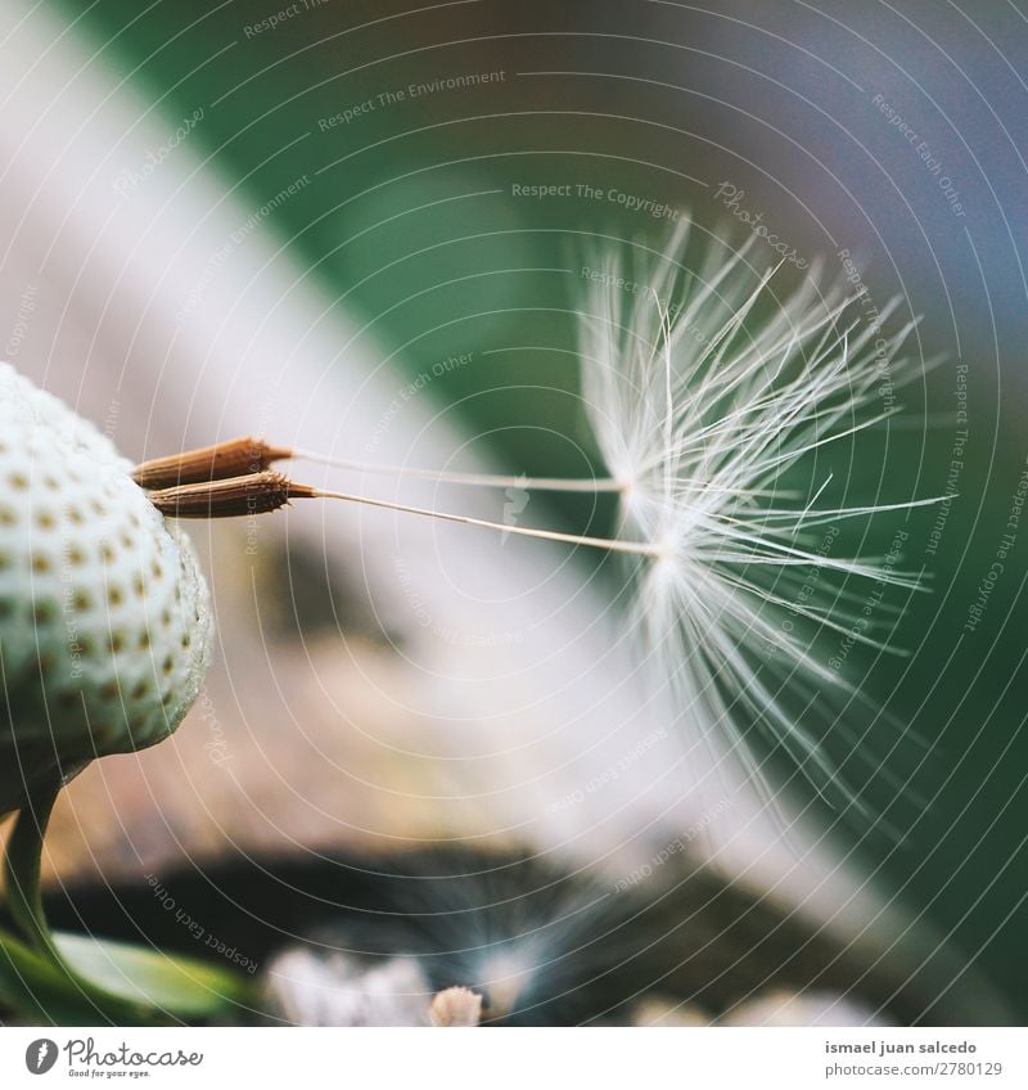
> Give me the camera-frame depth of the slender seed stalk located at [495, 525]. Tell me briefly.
It's 33 millimetres away.
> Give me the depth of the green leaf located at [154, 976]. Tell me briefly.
It's 32 millimetres away.
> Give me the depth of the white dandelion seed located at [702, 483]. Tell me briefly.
It's 33 millimetres away.
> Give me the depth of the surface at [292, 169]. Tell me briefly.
It's 32 millimetres away.
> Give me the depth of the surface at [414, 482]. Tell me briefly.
It's 33 millimetres away.
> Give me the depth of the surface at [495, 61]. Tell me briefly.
It's 32 millimetres away.
